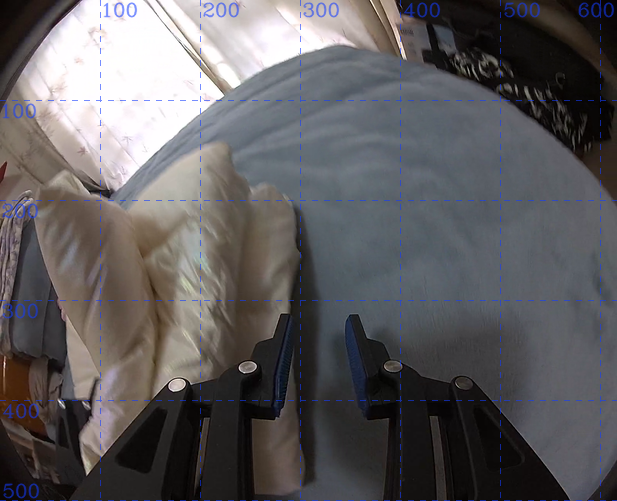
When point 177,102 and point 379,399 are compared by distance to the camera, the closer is point 379,399.
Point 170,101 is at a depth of 95.7cm.
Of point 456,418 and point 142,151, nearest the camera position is point 456,418.
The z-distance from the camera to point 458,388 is 5.9cm.
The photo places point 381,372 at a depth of 7.3cm.
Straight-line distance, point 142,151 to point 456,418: 170.1cm.
